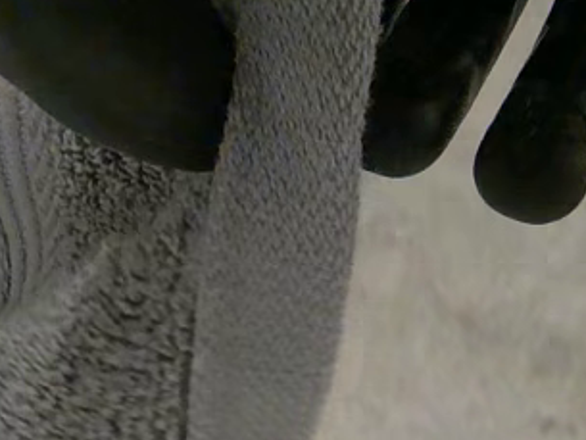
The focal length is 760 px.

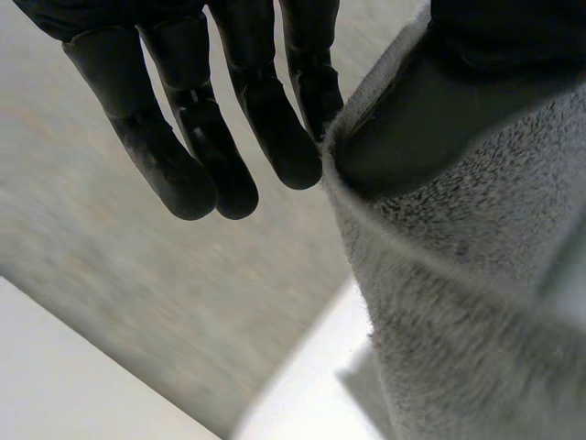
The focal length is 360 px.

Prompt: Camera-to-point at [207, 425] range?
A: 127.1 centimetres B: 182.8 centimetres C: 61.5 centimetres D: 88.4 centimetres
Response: C

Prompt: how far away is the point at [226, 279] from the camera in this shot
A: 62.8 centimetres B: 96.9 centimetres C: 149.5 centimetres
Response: A

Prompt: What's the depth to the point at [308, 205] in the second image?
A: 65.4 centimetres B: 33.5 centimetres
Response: A

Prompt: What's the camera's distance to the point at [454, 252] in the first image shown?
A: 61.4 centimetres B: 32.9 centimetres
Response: A

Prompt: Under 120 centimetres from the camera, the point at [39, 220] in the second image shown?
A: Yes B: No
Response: A

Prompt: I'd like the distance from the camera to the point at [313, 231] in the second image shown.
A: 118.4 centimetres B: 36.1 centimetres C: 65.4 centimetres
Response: C

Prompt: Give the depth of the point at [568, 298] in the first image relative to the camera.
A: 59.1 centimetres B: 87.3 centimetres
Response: A

